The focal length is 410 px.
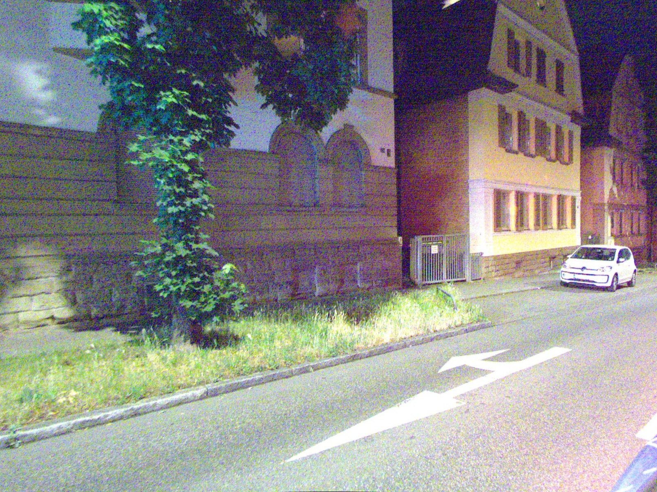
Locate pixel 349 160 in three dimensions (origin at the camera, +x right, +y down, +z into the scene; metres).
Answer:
(0.55, -2.15, 10.53)

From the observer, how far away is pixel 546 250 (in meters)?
17.6

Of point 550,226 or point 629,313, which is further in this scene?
point 550,226

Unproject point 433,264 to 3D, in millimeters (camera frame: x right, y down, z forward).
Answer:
(3319, 545, 12776)

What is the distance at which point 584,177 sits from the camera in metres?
23.6

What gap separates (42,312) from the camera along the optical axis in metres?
6.25

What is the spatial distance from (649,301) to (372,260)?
7446mm

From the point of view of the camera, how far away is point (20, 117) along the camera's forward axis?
6.10 m

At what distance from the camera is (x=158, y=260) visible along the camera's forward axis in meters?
4.87

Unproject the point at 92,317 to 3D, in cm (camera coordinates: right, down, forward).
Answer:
(-385, 112, 672)

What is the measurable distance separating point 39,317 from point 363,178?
7453 millimetres

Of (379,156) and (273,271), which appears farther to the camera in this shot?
(379,156)

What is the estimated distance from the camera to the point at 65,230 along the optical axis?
21.1 feet

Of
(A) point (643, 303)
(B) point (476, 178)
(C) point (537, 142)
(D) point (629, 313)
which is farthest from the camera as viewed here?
(C) point (537, 142)

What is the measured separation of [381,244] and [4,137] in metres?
8.06

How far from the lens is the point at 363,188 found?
1071 cm

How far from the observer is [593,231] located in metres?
23.5

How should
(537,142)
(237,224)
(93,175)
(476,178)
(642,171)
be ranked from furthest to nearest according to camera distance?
(642,171)
(537,142)
(476,178)
(237,224)
(93,175)

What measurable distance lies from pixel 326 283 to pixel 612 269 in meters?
9.76

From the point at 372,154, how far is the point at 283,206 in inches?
127

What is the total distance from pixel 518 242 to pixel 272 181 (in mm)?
11446

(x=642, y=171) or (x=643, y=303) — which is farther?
(x=642, y=171)

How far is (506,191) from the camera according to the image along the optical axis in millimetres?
16273
